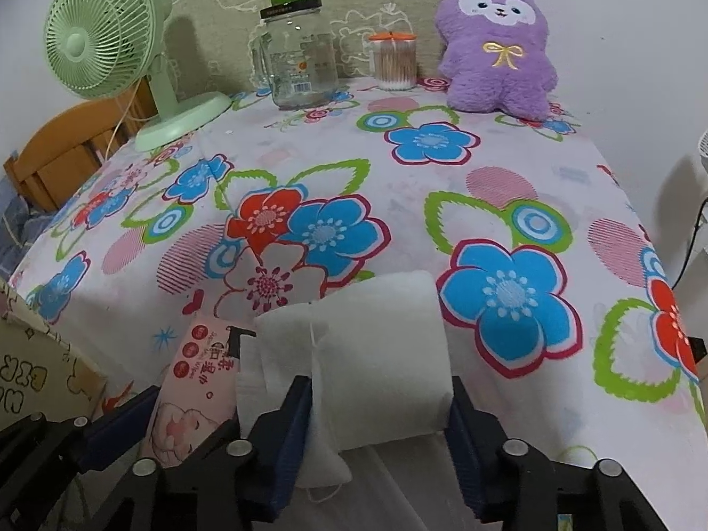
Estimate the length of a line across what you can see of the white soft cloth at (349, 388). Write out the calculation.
Actual size ≈ 5.5 cm
Edge pixels: (320, 300), (368, 444)
Size in the image = √((368 - 320)² + (444 - 300)²) = 152 px
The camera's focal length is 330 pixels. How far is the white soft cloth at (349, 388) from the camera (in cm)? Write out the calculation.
Distance from the camera = focal length × actual size / size in the image = 330 × 5.5 / 152 = 11.9 cm
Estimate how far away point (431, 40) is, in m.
0.355
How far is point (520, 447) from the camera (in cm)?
7.4
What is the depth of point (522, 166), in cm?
23.4
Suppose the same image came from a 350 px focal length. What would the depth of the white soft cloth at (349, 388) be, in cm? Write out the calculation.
Distance from the camera = focal length × actual size / size in the image = 350 × 5.5 / 152 = 12.7 cm
